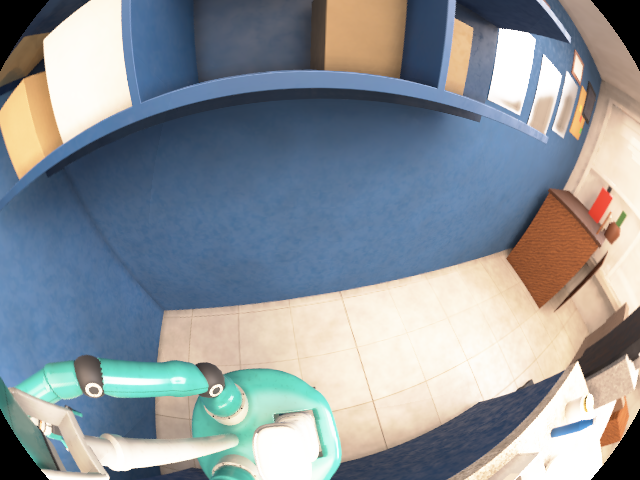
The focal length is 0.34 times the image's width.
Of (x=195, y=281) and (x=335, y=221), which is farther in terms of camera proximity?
(x=195, y=281)

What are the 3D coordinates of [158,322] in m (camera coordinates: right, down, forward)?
(-1.438, 0.734, 1.472)

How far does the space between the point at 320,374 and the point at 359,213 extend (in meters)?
1.156

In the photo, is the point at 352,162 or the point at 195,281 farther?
the point at 195,281

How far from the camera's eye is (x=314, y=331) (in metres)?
1.617

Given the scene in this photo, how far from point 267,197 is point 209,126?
0.462 meters

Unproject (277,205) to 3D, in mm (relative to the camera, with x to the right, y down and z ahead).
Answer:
(-224, -182, 1126)

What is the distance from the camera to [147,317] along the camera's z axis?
1327mm

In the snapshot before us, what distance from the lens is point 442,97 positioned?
0.319 meters

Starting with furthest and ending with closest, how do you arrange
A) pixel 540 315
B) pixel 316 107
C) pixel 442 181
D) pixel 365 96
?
pixel 540 315 → pixel 442 181 → pixel 316 107 → pixel 365 96

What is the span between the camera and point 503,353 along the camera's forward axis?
133.4 centimetres

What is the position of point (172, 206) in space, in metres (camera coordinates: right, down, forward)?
(-0.783, -0.178, 0.966)

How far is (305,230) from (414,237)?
860 mm

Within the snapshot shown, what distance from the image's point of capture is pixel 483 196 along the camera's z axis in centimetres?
141.0

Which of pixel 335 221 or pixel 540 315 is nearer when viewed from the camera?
pixel 335 221

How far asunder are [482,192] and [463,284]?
1033 mm

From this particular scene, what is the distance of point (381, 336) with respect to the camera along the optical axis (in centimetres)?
158.4

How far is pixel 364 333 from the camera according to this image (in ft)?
5.271

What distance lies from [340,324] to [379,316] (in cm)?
34.1

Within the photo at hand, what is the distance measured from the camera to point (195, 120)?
28.16 inches

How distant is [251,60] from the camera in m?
0.465

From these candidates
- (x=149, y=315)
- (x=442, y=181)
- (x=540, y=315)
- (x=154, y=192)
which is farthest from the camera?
(x=540, y=315)

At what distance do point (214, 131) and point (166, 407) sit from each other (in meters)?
1.904
